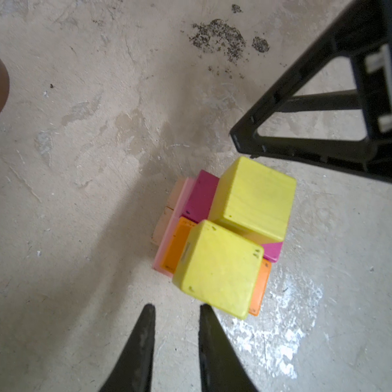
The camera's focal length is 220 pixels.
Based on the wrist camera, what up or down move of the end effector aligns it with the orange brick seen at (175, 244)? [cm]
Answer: Up 1.0cm
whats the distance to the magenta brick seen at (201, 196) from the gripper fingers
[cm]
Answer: Roughly 6.2cm
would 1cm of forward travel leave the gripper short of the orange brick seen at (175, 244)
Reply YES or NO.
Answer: YES
